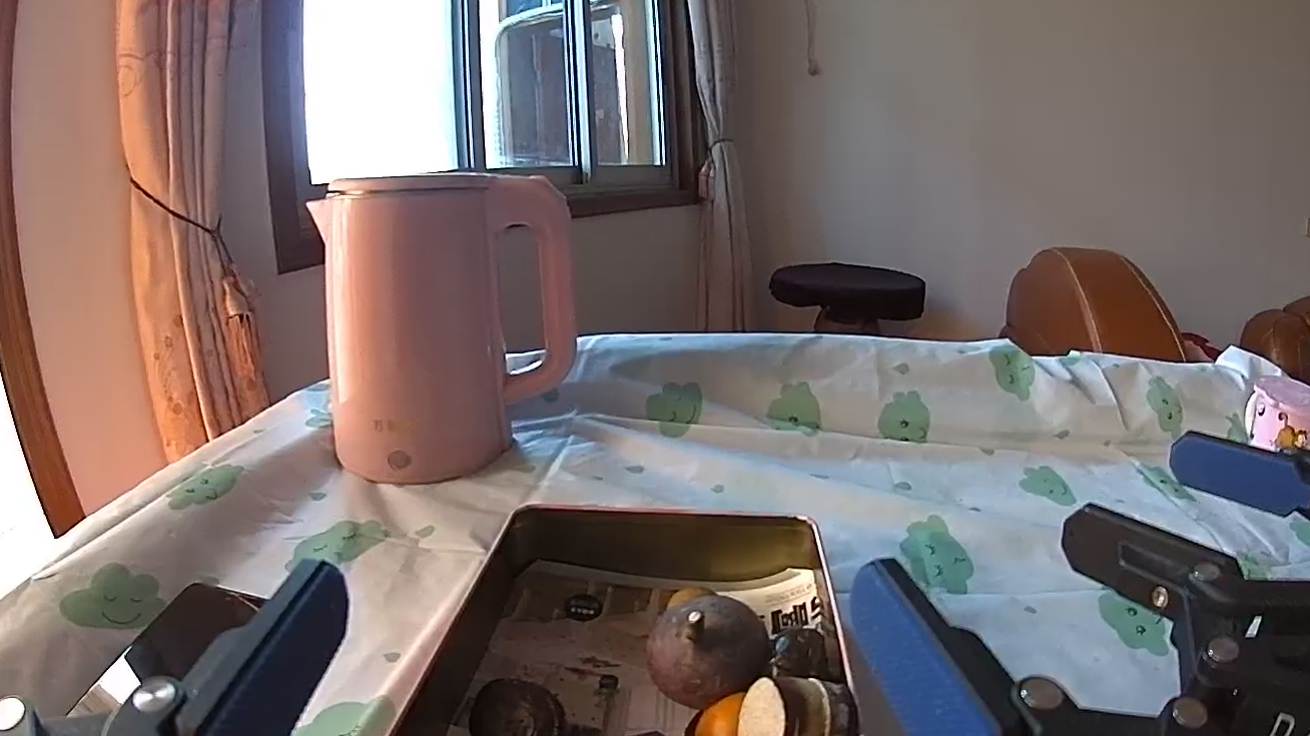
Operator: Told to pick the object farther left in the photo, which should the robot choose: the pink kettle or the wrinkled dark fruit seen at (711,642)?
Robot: The pink kettle
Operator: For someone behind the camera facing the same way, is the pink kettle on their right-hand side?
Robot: No
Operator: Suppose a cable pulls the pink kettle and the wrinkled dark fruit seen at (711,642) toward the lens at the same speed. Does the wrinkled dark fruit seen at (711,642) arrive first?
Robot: Yes
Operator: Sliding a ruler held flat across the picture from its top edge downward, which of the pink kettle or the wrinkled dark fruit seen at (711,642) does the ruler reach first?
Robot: The pink kettle
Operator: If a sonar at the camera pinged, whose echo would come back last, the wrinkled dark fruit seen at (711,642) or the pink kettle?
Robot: The pink kettle
